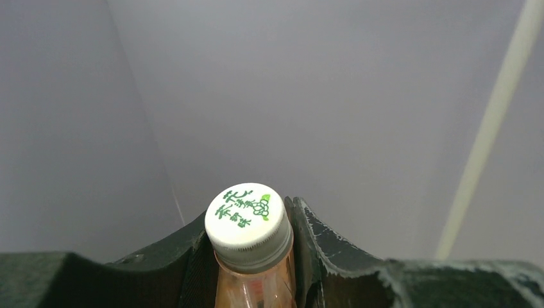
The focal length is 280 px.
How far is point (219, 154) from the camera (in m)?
0.652
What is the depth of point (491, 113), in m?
0.433
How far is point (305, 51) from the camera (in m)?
0.478
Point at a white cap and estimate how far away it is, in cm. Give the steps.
Location: (246, 221)
Endpoints: (234, 186), (262, 271)
Size in pixels = √((262 - 234)² + (271 - 186)²) = 89 px
Physical size ≈ 3.3 cm
Distance = focal length × physical size / size in pixels = 280 × 3.3 / 89 = 10.4 cm
